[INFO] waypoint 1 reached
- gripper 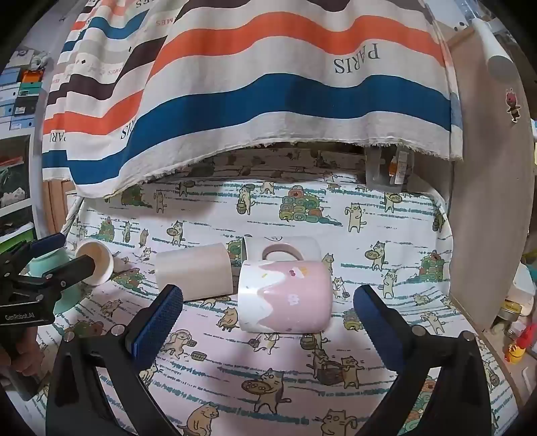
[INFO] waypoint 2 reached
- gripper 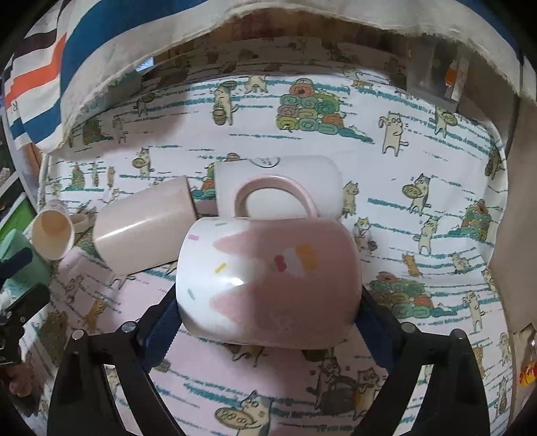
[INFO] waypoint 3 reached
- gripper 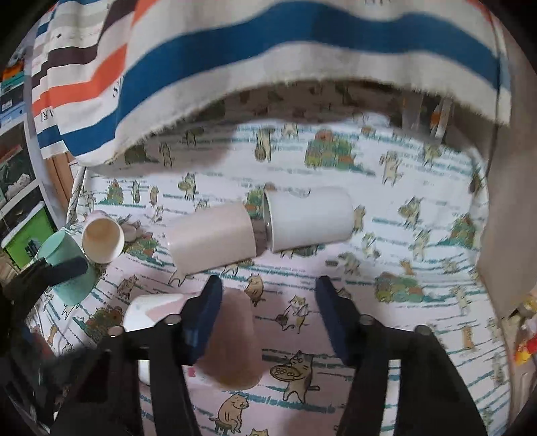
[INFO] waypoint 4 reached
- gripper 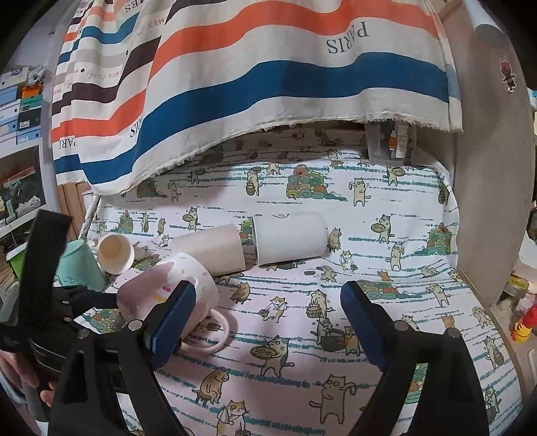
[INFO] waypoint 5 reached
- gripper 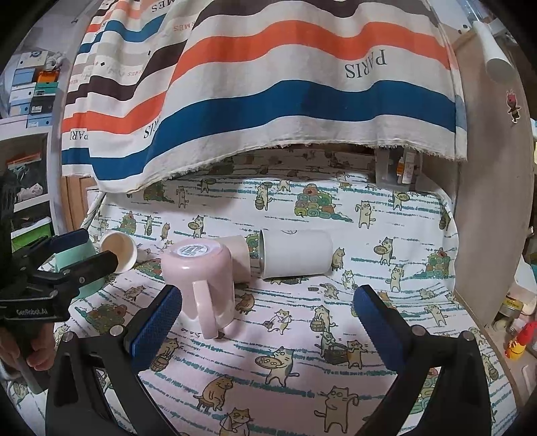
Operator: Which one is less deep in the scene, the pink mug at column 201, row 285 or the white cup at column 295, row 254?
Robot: pink mug
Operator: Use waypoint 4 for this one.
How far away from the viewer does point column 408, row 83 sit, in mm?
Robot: 200
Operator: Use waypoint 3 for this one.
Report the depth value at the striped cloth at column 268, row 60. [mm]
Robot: 186
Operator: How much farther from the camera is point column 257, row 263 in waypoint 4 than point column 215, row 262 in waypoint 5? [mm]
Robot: 137
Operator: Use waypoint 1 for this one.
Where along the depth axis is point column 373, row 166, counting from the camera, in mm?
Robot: 317
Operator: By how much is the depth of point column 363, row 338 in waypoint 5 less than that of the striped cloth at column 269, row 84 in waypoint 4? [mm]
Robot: 55
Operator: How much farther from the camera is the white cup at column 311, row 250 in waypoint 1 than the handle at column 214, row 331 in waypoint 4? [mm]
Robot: 86
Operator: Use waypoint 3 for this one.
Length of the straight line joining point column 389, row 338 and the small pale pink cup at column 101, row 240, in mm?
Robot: 399
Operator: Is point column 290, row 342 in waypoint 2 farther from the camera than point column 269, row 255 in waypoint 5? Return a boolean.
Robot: False
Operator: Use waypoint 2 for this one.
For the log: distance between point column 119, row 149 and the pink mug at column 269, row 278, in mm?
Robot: 343
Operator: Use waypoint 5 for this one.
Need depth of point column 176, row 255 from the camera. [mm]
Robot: 203
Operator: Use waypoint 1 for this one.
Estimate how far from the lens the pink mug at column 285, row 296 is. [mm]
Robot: 183
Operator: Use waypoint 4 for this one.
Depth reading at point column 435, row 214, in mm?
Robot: 308
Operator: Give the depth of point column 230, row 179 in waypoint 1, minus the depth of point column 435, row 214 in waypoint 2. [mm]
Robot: 179
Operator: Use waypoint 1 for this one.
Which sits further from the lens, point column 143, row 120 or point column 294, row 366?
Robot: point column 143, row 120
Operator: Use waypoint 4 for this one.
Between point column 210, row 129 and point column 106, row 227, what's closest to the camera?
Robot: point column 210, row 129
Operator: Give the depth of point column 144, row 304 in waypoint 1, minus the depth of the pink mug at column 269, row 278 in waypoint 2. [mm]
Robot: 153
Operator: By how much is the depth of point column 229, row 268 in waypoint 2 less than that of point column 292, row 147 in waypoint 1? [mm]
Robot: 384
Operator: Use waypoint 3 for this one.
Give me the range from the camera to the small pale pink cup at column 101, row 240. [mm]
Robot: 273
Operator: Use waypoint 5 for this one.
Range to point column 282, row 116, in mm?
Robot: 288
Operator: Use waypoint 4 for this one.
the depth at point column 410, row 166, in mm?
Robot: 304
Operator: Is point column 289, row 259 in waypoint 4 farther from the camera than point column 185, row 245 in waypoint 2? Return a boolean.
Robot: True
